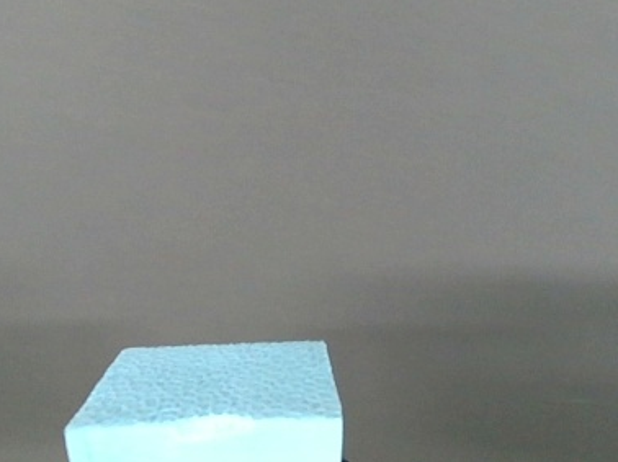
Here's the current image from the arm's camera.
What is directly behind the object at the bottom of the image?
A plain grey-brown surface

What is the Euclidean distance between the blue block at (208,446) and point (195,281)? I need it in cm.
24.5

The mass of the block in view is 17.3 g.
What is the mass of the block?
The mass of the block is 17.3 g.

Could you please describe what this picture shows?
The picture shows a pale blue, foam-like block with a textured top at the lower edge of the view, against a plain grey-brown background.

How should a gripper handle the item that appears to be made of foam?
It should be grasped gently by opposite sides, with light force to avoid denting it.

